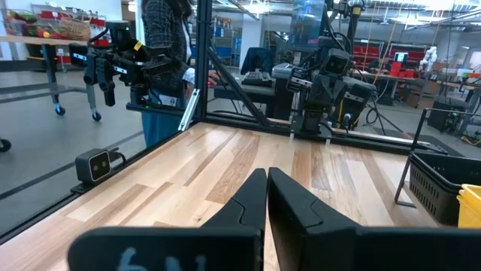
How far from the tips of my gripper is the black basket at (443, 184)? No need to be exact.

32 centimeters.

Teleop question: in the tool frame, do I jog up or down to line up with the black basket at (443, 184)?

Down.

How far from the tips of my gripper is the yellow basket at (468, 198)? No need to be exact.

30 centimeters.

